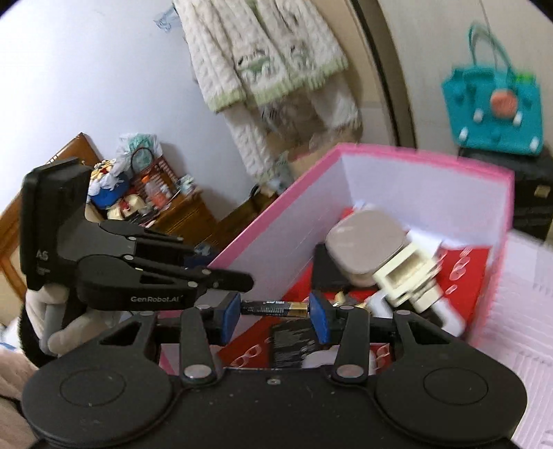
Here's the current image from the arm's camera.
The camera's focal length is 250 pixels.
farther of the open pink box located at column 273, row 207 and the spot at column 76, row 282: the open pink box located at column 273, row 207
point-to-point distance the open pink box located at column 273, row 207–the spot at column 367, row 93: 1.036 m
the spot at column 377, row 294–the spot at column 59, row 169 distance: 0.305 m
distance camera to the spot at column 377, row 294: 0.238 m
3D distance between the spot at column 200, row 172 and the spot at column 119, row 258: 1.379 m
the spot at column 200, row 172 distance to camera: 1.447 m
